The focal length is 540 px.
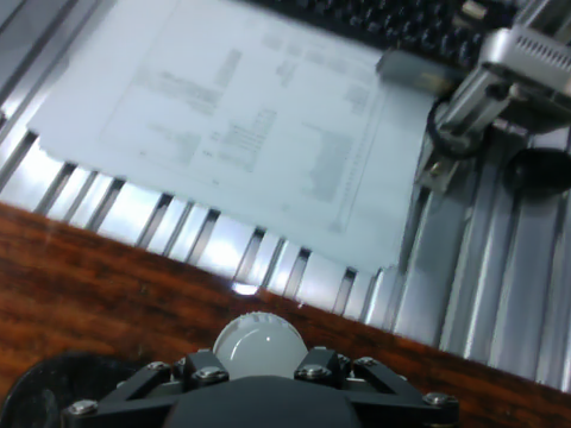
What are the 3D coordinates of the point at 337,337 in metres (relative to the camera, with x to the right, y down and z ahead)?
(0.039, 0.093, 0.406)

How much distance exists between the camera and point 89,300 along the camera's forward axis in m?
0.387

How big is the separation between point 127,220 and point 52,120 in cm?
10.8

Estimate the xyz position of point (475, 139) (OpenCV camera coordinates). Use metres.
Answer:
(0.158, -0.062, 0.453)

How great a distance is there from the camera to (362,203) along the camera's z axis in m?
0.453

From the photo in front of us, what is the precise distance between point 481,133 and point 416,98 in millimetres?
81

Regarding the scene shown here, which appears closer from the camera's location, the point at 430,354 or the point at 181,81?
the point at 430,354

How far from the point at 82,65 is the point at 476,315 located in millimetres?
390

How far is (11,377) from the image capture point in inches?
14.14

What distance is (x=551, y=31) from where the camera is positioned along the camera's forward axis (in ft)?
1.077

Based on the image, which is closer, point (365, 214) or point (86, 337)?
point (86, 337)

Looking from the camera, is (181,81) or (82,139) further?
(181,81)

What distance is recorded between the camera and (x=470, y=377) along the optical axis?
0.411 meters

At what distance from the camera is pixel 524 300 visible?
446mm

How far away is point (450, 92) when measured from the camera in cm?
47.1

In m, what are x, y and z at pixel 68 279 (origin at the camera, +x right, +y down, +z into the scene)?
(-0.158, 0.048, 0.390)

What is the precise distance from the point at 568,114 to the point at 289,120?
0.219m

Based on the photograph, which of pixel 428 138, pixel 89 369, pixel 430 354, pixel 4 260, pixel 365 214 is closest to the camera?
pixel 89 369

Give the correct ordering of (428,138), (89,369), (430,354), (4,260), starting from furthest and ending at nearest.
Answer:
1. (428,138)
2. (430,354)
3. (4,260)
4. (89,369)

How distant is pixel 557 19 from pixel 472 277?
20.9cm

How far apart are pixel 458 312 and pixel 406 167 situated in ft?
0.426

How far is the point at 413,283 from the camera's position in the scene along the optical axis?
43.6 cm

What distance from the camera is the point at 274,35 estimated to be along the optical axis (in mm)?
508
